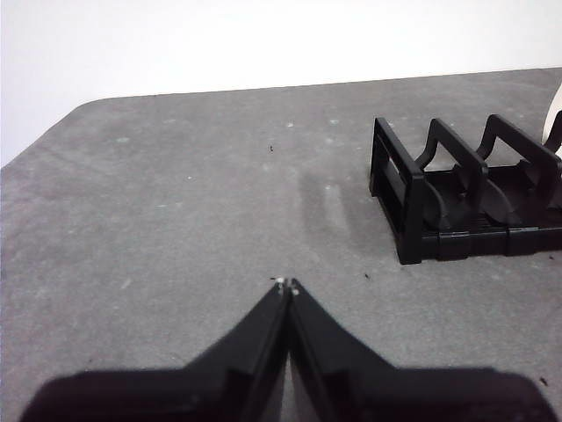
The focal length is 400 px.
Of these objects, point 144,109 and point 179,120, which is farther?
point 144,109

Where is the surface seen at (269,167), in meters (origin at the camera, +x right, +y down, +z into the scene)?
(-0.022, -0.053, 0.477)

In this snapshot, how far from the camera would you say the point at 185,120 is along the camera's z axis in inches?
24.79

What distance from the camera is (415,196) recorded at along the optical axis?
0.934ft

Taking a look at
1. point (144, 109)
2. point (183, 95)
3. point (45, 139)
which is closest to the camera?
point (45, 139)

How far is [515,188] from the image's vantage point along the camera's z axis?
381 millimetres

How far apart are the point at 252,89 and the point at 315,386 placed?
73.5 cm

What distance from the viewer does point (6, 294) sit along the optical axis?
0.311 metres

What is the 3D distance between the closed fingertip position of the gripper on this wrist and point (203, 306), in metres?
0.174

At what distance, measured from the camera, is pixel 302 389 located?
0.097 m

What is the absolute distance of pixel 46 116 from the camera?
76.6cm

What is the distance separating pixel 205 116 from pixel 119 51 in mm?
233

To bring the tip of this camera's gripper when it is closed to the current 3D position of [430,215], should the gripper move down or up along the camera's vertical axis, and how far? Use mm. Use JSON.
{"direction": "up", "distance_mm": 23}

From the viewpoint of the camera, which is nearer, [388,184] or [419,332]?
[419,332]

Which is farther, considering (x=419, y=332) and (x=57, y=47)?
(x=57, y=47)

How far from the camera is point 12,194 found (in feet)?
1.480

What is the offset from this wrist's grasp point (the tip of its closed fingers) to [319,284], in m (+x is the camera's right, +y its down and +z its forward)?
(0.024, 0.029, 0.171)

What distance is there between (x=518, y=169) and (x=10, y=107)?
0.842 meters

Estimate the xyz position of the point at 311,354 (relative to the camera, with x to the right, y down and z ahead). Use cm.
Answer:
(0.5, 3.0, 8.4)

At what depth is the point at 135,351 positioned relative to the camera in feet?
0.852

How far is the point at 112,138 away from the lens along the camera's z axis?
583 mm

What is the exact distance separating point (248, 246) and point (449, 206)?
0.579 feet

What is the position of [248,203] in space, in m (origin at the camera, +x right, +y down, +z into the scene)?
(-0.040, -0.008, 0.407)

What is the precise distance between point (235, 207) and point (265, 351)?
12.71 inches

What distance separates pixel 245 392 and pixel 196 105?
679mm

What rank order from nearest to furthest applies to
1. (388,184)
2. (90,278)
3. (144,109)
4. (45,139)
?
(90,278) < (388,184) < (45,139) < (144,109)

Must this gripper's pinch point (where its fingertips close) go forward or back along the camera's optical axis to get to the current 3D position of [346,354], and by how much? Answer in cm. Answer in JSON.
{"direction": "back", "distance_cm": 4.9}
